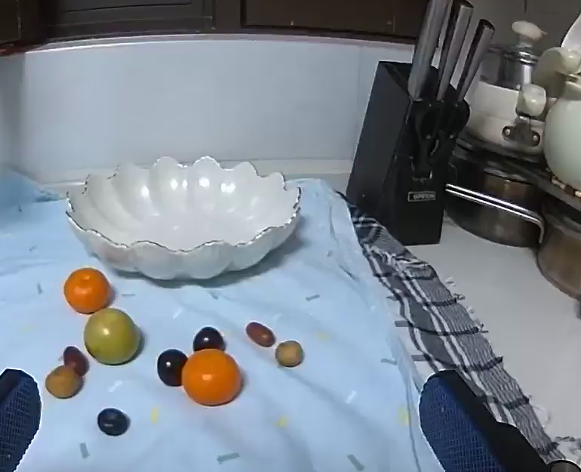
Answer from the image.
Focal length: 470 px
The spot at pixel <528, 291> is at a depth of 53 cm.
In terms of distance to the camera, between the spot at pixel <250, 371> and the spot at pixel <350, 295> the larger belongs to the spot at pixel <350, 295>.
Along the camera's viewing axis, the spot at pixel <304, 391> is 36 cm out.
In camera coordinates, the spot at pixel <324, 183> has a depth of 69 cm.
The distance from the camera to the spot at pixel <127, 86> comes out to 61 cm.
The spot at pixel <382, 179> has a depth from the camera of 61 cm.
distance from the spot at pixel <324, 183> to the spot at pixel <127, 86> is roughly 32 cm
